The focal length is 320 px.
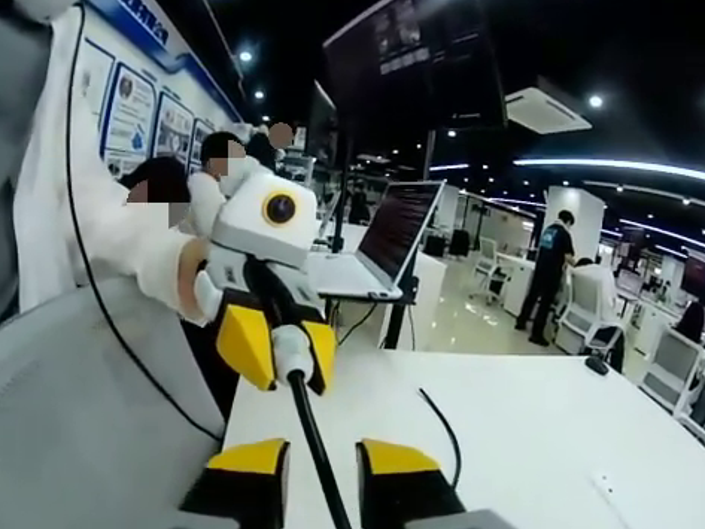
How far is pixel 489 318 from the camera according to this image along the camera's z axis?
3.599m

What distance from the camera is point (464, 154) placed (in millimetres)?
5175

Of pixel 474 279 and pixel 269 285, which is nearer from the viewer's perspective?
pixel 269 285

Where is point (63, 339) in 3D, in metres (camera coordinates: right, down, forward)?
(-0.233, 0.052, 0.168)

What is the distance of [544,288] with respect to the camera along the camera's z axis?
298.9cm

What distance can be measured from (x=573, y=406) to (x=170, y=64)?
3.282 metres

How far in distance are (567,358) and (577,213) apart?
5426mm

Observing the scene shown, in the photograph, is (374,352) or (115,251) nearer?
(115,251)

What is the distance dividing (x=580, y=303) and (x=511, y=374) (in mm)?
2196

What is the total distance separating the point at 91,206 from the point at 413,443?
521 millimetres

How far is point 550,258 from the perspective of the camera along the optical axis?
115.72 inches

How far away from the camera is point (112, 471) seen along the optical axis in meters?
0.166

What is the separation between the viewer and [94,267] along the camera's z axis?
248 mm

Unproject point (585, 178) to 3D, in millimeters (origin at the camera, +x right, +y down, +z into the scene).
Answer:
(4252, -1717, 4440)

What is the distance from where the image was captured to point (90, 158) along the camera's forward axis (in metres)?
0.247

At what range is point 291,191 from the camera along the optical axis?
0.239m

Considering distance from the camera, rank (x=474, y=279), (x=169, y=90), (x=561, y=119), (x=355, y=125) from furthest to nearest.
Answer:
(x=474, y=279) > (x=561, y=119) > (x=169, y=90) > (x=355, y=125)

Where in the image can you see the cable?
(321,458)
